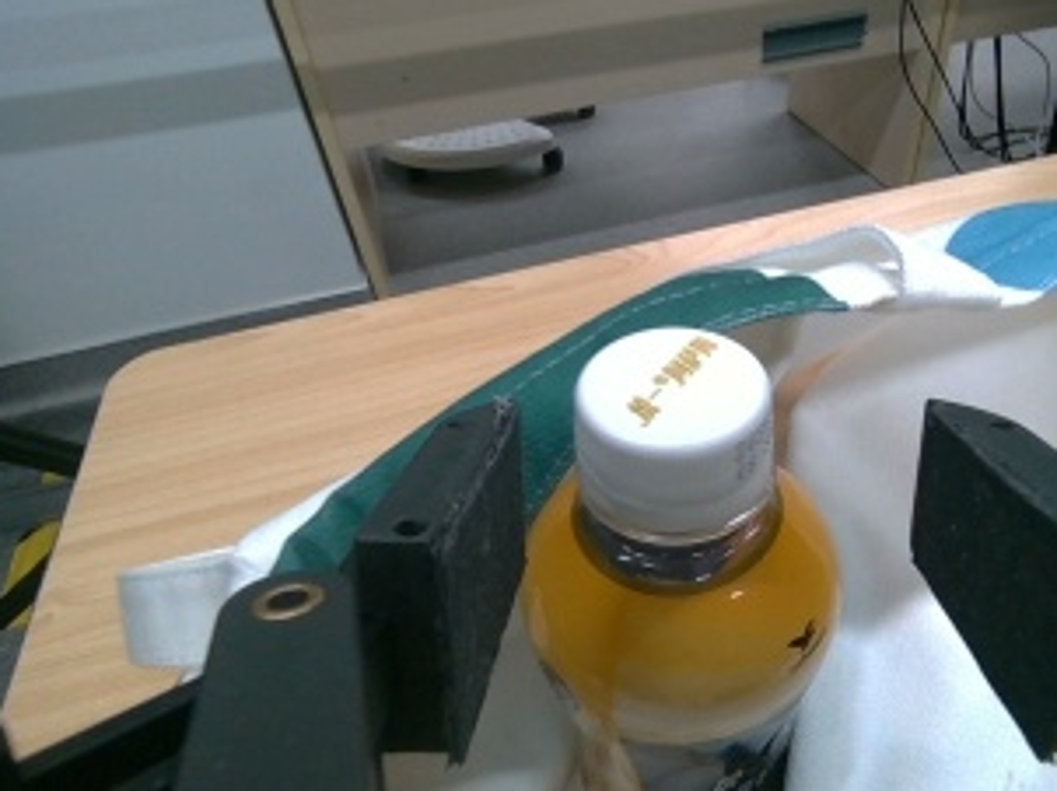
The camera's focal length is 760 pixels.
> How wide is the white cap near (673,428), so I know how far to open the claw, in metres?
Approximately 0.029 m.
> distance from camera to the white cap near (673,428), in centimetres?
Somewhere near 10.7 cm.
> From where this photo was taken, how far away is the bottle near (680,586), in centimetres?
Its depth is about 12.0 cm.
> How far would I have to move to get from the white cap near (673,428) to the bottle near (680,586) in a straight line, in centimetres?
About 2.8 cm.
